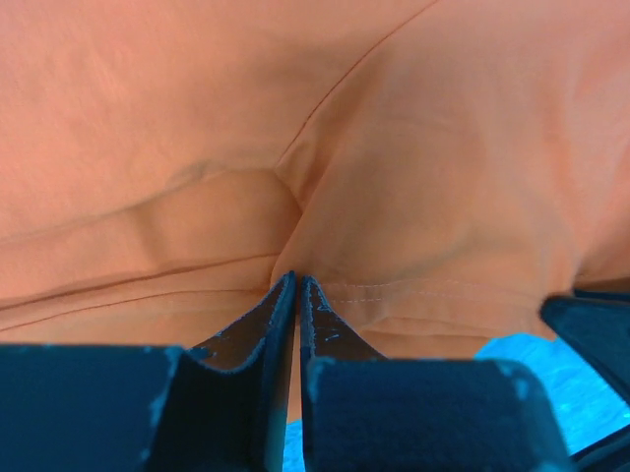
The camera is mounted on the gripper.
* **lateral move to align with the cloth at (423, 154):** right by 48mm
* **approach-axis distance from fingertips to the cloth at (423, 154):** 38mm
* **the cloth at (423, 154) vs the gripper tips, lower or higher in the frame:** higher
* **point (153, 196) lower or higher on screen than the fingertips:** higher
